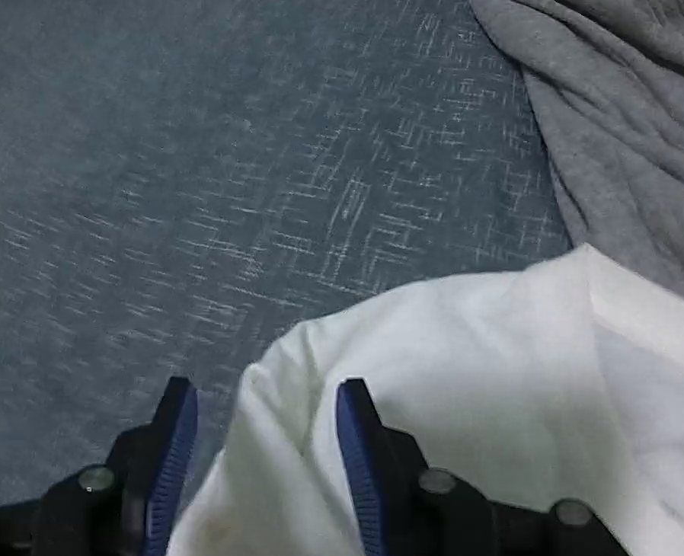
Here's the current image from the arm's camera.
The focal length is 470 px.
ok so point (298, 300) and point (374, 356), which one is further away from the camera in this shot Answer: point (298, 300)
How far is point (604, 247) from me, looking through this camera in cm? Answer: 16.6 cm
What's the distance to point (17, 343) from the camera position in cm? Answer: 19.1 cm
